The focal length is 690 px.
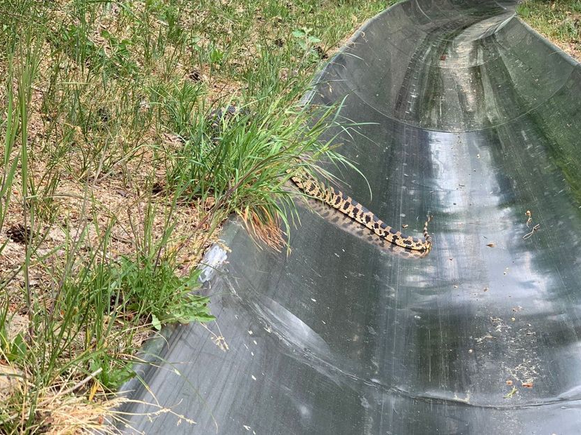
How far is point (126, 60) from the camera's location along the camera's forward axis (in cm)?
634

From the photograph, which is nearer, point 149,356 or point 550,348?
point 149,356

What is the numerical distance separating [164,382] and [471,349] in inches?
109

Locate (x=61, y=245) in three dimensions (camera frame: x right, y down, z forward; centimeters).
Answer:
(-105, 13, 318)

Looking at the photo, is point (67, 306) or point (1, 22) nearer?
point (67, 306)

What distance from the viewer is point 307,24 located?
1069 centimetres

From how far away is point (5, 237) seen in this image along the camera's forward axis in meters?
3.86

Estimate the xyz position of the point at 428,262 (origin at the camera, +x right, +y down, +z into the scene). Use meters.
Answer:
(1.25, 0.40, 6.28)

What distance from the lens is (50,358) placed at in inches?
105

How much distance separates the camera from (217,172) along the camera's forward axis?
4.86 meters

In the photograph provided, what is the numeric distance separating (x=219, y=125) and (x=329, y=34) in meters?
5.18

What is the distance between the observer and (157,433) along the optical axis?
2.88 meters

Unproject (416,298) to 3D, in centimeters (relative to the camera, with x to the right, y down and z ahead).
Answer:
(103, 67, 572)

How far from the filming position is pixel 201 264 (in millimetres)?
3723

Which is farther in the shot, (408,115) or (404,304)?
(408,115)

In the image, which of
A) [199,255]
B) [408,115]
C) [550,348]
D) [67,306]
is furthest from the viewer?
[408,115]

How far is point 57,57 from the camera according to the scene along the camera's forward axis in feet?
18.2

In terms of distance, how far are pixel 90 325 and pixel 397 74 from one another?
10.2 m

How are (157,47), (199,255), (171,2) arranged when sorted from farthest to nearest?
(171,2), (157,47), (199,255)

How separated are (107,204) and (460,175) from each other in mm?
4864

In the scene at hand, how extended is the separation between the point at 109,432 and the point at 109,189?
2440 millimetres

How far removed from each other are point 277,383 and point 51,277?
1.38 metres

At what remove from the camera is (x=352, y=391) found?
4.39 metres
